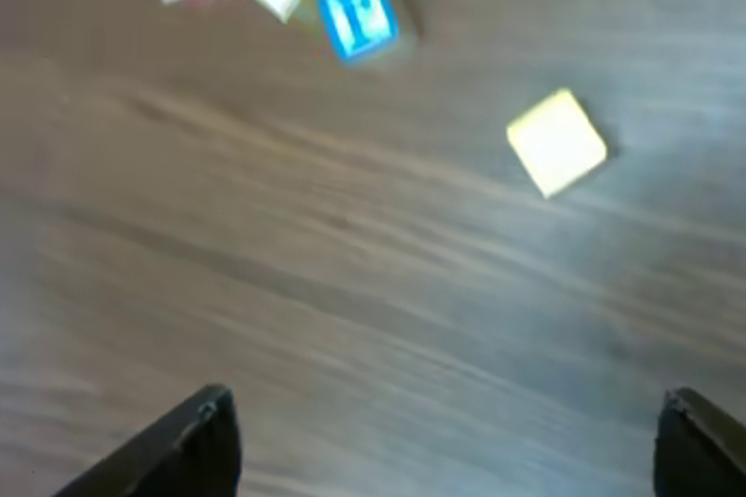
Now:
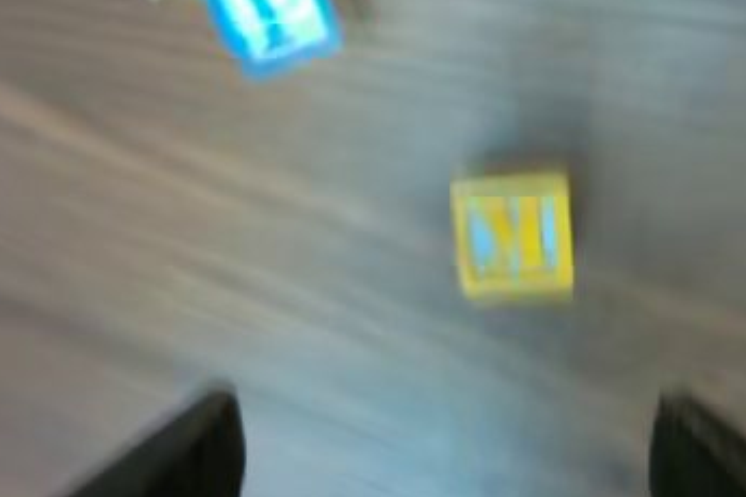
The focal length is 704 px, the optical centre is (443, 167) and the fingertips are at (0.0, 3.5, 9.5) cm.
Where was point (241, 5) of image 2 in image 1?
[338, 20]
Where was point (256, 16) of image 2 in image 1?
[348, 26]
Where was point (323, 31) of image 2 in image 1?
[390, 32]
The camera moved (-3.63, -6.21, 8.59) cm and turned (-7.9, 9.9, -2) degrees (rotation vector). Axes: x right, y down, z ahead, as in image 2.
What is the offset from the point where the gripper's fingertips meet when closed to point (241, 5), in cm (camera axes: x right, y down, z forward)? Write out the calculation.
In image 1: (338, 20)
Lens distortion: small
Without the rotation = (338, 20) rotated by (7.9, -9.9, 2) degrees = (209, -100)
Parallax in y = -100 − 5 = -105 px
Pixels from centre = -100 − 167 = -267 px
Depth = (focal length × move down − pixels from centre × move ahead) / parallax = (704 × (-6.21) − (-267) × 8.59) / (-105) = (-4371.84 − (-2293.53)) / (-105) = -2078.31 / (-105) = 19.8 cm
Right of the camera = (x − centre x) × depth / focal length = (241 − 443) × 19.8 / 704 = -5.7 cm
Down from the camera = (y − centre y) × depth / focal length = (5 − 167) × 19.8 / 704 = -4.6 cm
From the fingertips = (right, down, depth) − fingertips = (-5.7, -4.6, 19.8) − (0.0, 3.5, 9.5) = (-5.7, -8.1, 10.3) cm
Is that point where the fingertips would close? no
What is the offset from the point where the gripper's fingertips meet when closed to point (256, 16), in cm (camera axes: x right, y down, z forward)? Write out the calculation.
In image 1: (348, 26)
Lens distortion: small
Without the rotation = (348, 26) rotated by (7.9, -9.9, 2) degrees = (220, -92)
Parallax in y = -92 − 16 = -108 px
Pixels from centre = -92 − 167 = -259 px
Depth = (focal length × move down − pixels from centre × move ahead) / parallax = (704 × (-6.21) − (-259) × 8.59) / (-108) = (-4371.84 − (-2224.81)) / (-108) = -2147.03 / (-108) = 19.9 cm
Right of the camera = (x − centre x) × depth / focal length = (256 − 443) × 19.9 / 704 = -5.3 cm
Down from the camera = (y − centre y) × depth / focal length = (16 − 167) × 19.9 / 704 = -4.3 cm
From the fingertips = (right, down, depth) − fingertips = (-5.3, -4.3, 19.9) − (0.0, 3.5, 9.5) = (-5.3, -7.8, 10.4) cm
Is that point where the fingertips would close? no
